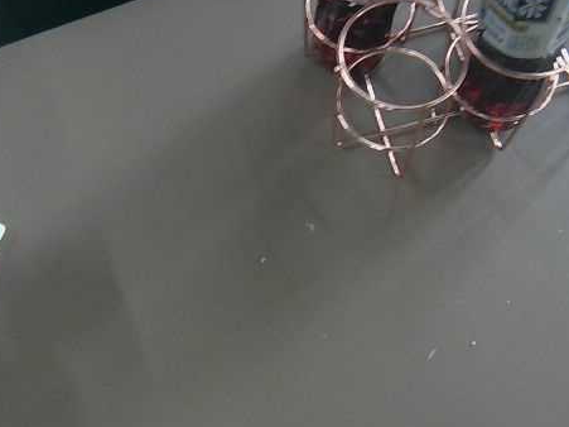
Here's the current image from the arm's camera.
what is distance of the spot at pixel (x=507, y=335) to the camera
A: 29in
B: 17in
C: 5in
D: 9in
B: 17in
In this picture, how far from the camera is the spot at pixel (x=117, y=120)?
A: 9in
B: 4in
C: 2in
D: 20in
D: 20in
What's the camera's distance to the spot at pixel (x=1, y=296)?
A: 18in
B: 37in
A: 18in
What depth would a depth sensor at the camera report for the spot at pixel (x=245, y=378)?
A: 33in
B: 16in
B: 16in
How far would I have to move to get from the spot at pixel (x=1, y=296) to the spot at pixel (x=294, y=233) in a straight line?
A: 9in
B: 4in
C: 6in
A: 9in
What distance is the spot at pixel (x=464, y=76) from the camera at?
A: 37in
B: 17in
B: 17in
